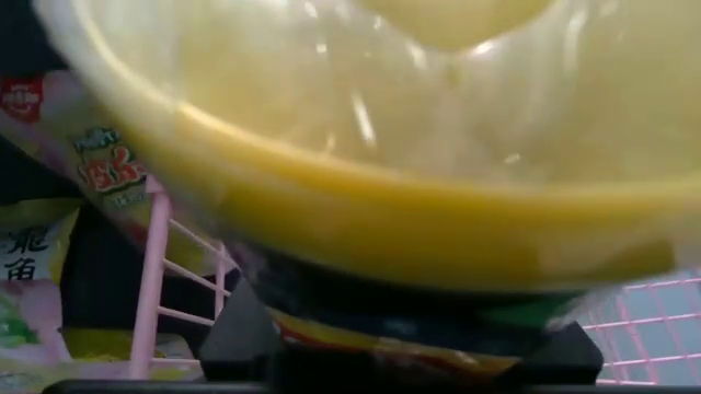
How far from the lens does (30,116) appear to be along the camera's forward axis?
0.261 m

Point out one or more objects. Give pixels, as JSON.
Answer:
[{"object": "yellow lid", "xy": [438, 142]}]

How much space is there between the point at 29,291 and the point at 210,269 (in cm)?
16.1

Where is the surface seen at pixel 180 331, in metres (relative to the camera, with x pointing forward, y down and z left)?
(0.314, 0.114, 0.146)

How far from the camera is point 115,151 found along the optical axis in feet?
0.893

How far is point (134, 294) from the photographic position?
0.373 meters

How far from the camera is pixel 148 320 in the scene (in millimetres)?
146

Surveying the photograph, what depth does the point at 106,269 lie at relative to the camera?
0.387 m

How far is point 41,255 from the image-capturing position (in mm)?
385

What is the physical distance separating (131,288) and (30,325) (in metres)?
0.208

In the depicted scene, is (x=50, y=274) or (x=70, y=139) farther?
(x=50, y=274)

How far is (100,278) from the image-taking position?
0.383m

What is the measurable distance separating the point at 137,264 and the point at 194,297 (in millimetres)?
87

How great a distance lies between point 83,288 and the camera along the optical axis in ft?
1.243

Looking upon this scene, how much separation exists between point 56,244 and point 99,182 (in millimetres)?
168

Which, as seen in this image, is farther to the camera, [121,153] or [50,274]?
[50,274]

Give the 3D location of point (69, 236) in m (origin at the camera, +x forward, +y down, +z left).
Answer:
(0.396, 0.040, 0.307)
